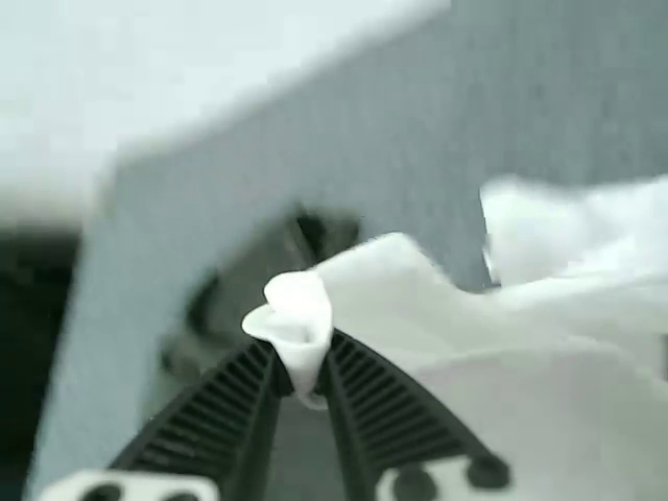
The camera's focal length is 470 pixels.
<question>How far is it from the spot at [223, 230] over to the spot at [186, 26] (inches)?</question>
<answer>7.7 in</answer>
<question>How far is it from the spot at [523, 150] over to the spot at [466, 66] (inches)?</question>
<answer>4.0 in</answer>
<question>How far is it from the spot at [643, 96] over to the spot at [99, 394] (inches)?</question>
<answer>19.7 in</answer>
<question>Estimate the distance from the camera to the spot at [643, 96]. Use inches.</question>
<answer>12.0 in</answer>
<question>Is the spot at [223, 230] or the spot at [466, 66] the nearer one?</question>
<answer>the spot at [466, 66]</answer>
